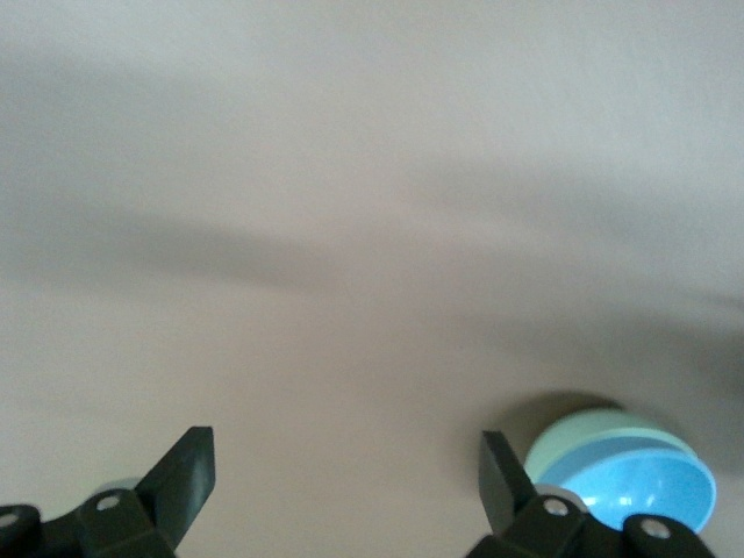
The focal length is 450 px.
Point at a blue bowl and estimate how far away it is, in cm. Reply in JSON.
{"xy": [634, 488], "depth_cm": 36.6}
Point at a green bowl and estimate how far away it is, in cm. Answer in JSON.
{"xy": [581, 433], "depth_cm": 32.6}
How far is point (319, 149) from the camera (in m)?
0.292
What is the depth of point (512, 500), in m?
0.114
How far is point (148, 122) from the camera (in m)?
0.285
